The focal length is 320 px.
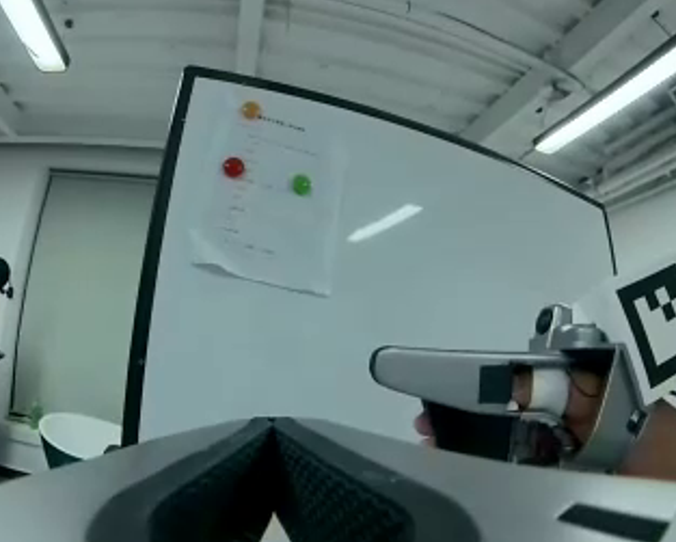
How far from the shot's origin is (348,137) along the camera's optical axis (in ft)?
1.783

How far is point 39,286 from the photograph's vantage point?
70.87 inches

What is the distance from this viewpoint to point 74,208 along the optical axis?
78.59 inches

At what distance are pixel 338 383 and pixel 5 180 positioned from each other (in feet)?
10.124

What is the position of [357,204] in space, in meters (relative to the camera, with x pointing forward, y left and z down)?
(0.521, -0.032, -0.107)

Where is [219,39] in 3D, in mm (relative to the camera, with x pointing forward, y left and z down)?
(1531, 626, -1333)

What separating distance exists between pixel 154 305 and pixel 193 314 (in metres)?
0.051

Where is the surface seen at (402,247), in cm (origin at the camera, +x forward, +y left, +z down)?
(54.2, -10.7, -3.9)

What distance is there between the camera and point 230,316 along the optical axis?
0.403 meters

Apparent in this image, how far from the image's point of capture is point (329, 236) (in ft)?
1.599

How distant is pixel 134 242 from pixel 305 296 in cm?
225.6

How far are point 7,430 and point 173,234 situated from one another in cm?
260.9

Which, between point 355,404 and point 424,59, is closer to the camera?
point 355,404

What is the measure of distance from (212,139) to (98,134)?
246.1 cm

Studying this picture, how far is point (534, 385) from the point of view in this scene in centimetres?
15.9

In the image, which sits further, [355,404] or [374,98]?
[374,98]

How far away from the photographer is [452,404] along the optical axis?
172 millimetres

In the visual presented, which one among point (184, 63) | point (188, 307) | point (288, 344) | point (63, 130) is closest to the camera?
point (188, 307)

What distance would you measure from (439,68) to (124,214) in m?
2.470

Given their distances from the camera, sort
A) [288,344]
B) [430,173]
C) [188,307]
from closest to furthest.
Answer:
[188,307] < [288,344] < [430,173]

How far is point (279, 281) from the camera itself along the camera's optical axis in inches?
17.36

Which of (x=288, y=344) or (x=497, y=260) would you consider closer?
(x=288, y=344)

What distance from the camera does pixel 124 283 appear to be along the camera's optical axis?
6.763 ft
